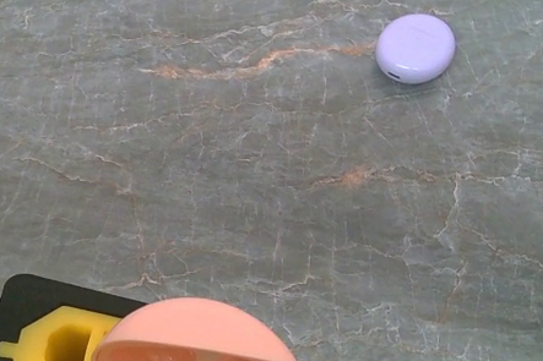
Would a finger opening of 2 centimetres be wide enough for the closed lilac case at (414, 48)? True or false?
false
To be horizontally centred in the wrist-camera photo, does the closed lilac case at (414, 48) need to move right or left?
left
